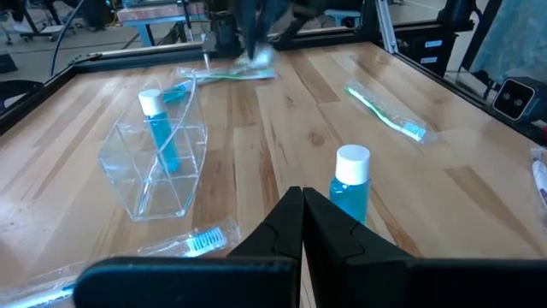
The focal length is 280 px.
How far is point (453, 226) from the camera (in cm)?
24.8
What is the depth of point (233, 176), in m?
0.320
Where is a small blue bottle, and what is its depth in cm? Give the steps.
Location: (350, 184)
Edge pixels: (331, 181), (369, 185)
Span in pixels = sqrt((369 - 331)^2 + (185 - 181)^2) = 38 px
Physical span ≈ 2.9 cm
Distance from the camera = focal length * physical span / span in pixels = 280 * 2.9 / 38 = 21.4 cm
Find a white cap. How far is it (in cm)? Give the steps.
Location: (352, 153)
Edge pixels: (351, 185), (353, 145)
Span in pixels = sqrt((353 - 351)^2 + (185 - 145)^2) = 40 px
Physical span ≈ 3.0 cm
Distance from the camera = focal length * physical span / span in pixels = 280 * 3.0 / 40 = 21.0 cm
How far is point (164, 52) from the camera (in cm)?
66.4
